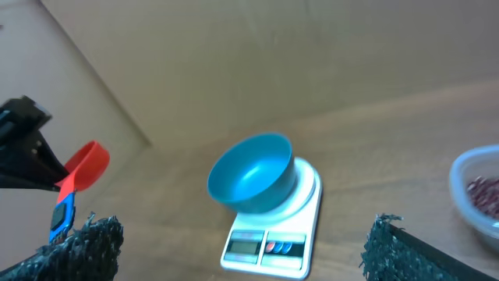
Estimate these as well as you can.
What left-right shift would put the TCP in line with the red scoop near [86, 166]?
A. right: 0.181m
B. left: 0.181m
B
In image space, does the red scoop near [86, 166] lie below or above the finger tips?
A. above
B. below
A
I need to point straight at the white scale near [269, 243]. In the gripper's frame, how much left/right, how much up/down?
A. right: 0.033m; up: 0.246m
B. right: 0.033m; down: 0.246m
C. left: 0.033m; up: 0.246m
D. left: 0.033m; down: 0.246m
B
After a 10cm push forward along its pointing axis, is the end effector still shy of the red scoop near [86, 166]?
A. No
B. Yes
B
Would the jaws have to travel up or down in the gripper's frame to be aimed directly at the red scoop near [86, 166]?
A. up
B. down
B
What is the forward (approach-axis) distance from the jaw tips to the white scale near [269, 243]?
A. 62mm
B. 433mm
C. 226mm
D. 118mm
C
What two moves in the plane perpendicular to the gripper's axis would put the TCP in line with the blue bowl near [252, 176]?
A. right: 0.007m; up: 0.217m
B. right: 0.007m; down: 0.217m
B
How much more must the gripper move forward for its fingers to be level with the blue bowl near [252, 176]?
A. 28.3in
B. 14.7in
B
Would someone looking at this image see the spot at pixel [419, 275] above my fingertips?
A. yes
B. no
B
